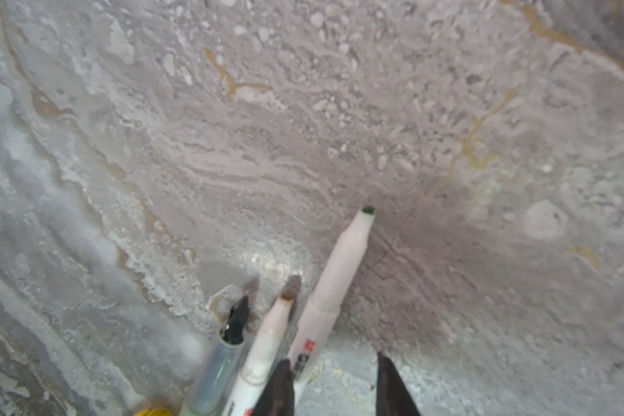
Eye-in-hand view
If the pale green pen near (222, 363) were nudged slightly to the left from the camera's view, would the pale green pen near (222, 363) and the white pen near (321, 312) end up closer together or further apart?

further apart

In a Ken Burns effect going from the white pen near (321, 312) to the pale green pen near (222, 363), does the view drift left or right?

left

